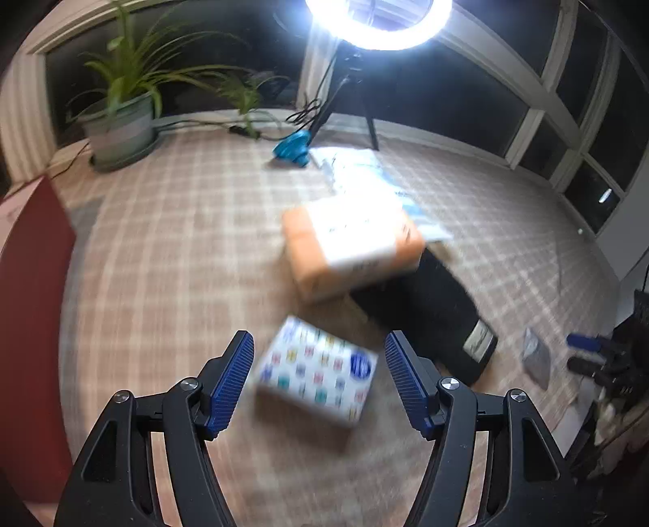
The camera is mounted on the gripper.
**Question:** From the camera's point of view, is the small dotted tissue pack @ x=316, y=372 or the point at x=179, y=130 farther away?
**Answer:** the point at x=179, y=130

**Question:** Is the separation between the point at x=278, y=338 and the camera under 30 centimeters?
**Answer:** yes

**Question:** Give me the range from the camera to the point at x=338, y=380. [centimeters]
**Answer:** ~14.8 centimeters

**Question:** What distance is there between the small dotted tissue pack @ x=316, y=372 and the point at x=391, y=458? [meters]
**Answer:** ~0.092 meters

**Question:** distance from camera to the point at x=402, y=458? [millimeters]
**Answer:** ~139 millimeters

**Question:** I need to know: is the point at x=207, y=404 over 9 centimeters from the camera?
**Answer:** no

